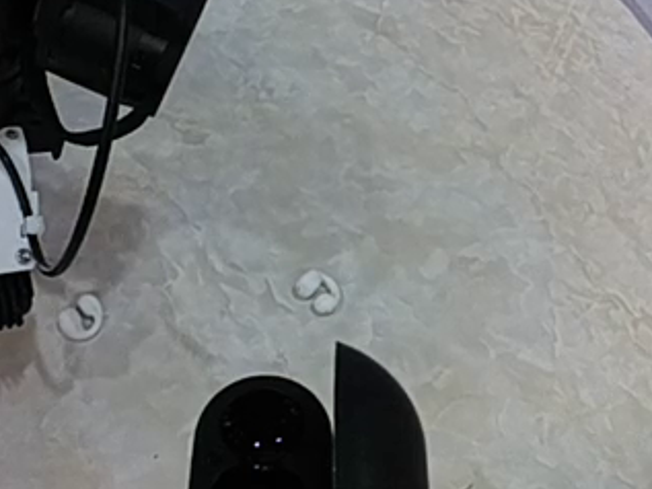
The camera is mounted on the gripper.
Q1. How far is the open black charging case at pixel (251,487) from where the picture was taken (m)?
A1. roughly 0.113 metres

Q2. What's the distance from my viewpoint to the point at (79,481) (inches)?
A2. roughly 13.4 inches

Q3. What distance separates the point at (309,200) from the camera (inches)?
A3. roughly 18.3 inches

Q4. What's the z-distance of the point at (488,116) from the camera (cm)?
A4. roughly 53.4 centimetres

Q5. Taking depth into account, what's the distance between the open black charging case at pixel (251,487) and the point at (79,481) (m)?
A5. roughly 0.268 metres

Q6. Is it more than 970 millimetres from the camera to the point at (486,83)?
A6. no

